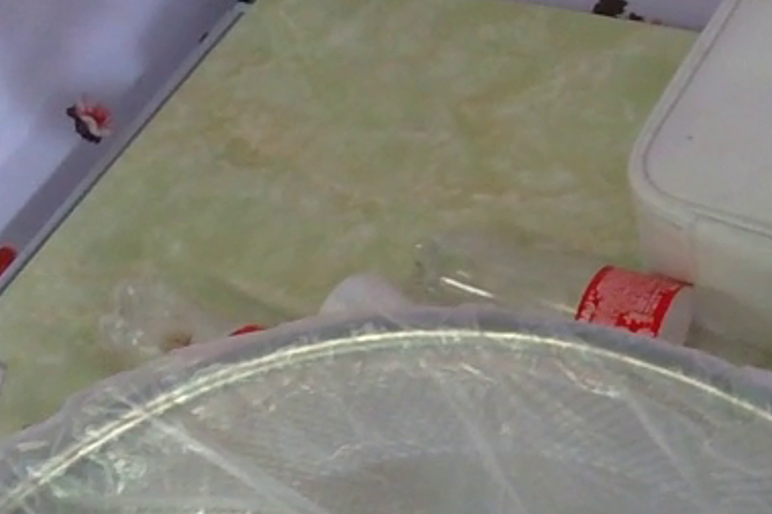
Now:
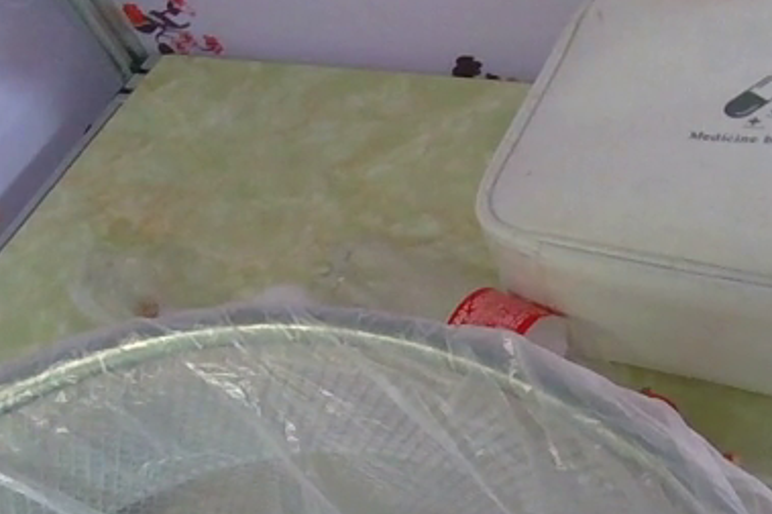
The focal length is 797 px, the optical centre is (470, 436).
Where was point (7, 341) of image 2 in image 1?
[121, 255]
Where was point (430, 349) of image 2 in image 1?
[689, 379]
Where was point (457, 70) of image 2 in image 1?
[598, 7]
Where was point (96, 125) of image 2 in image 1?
[215, 35]
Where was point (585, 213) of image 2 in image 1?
[749, 187]
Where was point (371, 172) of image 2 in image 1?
[502, 112]
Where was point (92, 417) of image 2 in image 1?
[305, 400]
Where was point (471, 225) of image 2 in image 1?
[606, 180]
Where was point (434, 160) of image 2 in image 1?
[570, 104]
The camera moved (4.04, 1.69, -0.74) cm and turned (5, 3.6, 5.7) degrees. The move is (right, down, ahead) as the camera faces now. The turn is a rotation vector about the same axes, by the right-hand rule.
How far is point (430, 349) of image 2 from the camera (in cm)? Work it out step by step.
In image 1: (689, 379)
Lens distortion: small
Without the rotation = (689, 379) rotated by (-5, -3.6, -5.7) degrees = (632, 430)
Shift in x = 632 - 430 = 202 px
Pixels from centre = 632 - 470 = 162 px
Depth = (focal length * move right - pixels from centre * move ahead) / shift = (797 * 4.04 - 162 * (-0.74)) / 202 = (3219.88 - (-119.88)) / 202 = 3339.76 / 202 = 16.5 cm
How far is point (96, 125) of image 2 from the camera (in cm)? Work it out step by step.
In image 1: (215, 35)
Lens distortion: small
Without the rotation = (215, 35) rotated by (-5, -3.6, -5.7) degrees = (134, 139)
Shift in x = 134 - 96 = 38 px
Pixels from centre = 134 - 470 = -336 px
Depth = (focal length * move right - pixels from centre * move ahead) / shift = (797 * 4.04 - (-336) * (-0.74)) / 38 = (3219.88 - 248.64) / 38 = 2971.24 / 38 = 78.2 cm
